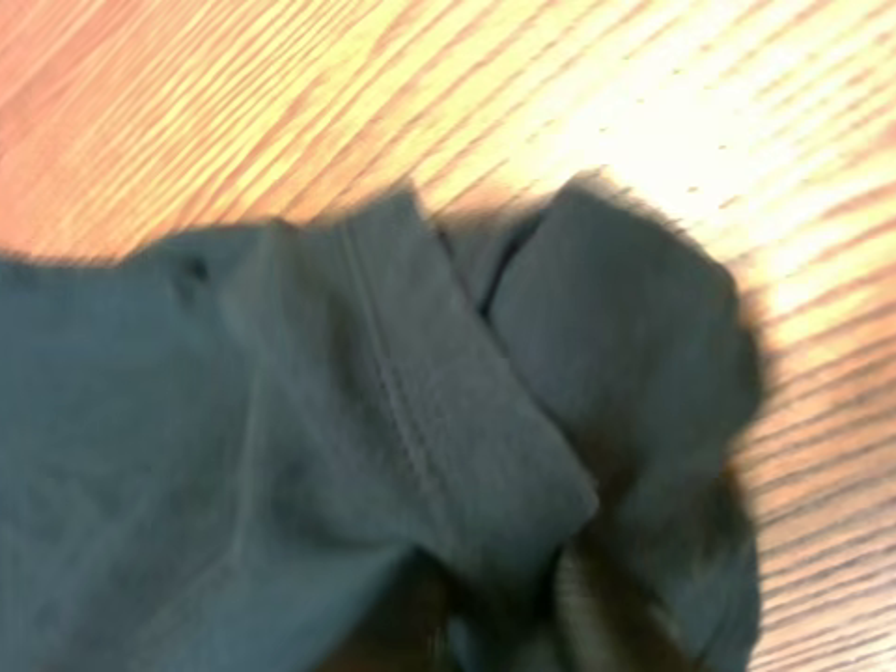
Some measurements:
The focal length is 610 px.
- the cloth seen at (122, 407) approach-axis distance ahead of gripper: 139 mm
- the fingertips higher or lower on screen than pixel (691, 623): higher
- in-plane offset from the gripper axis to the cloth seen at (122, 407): left 158 mm, then down 59 mm
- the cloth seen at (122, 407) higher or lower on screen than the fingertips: higher
